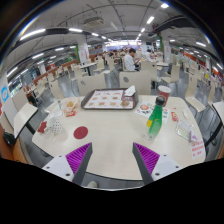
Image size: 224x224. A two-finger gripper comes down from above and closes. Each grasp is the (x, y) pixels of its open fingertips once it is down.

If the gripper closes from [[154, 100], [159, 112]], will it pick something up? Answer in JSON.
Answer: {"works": true}

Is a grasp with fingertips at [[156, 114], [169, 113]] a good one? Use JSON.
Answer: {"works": false, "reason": "misses"}

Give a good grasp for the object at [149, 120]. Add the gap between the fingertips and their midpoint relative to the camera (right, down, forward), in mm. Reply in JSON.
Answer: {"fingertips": [[152, 106], [165, 105]], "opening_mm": 53, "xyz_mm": [161, -21, 269]}

